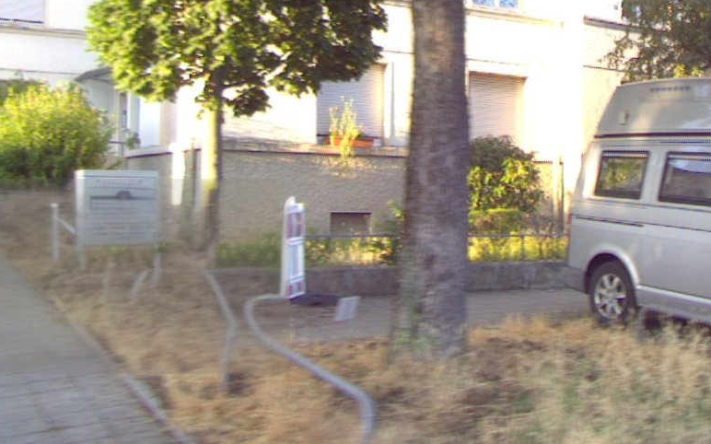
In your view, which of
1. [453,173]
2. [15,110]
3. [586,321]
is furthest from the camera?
[15,110]

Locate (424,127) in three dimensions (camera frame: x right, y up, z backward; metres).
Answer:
(0.51, 0.66, -6.55)

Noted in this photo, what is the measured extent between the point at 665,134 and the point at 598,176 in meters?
0.94

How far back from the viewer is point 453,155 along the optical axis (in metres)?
6.55

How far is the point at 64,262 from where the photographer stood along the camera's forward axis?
376 inches

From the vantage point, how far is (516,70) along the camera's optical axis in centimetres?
2041

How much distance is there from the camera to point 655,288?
8.46 m

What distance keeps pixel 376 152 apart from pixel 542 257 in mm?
7164

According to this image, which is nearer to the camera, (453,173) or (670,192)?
(453,173)

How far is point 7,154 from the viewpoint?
1454 cm

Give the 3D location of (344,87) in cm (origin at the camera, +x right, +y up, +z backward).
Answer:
(-21, 268, -1861)

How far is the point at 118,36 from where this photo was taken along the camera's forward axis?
12.1 metres

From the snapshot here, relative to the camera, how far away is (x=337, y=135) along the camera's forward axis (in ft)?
60.0

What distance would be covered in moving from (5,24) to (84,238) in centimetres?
1801

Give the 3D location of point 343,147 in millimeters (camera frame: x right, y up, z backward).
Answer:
(-231, 1439, -18339)

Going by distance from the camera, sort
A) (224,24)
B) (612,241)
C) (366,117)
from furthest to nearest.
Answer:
(366,117), (224,24), (612,241)

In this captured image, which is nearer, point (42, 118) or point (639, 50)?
point (42, 118)

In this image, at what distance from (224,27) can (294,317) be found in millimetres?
4510

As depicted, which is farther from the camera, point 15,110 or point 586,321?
point 15,110

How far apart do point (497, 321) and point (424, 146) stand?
6.55 feet

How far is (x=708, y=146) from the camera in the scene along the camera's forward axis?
7990mm

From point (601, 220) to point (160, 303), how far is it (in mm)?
4389

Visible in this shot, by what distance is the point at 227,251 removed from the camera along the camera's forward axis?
9.56 m
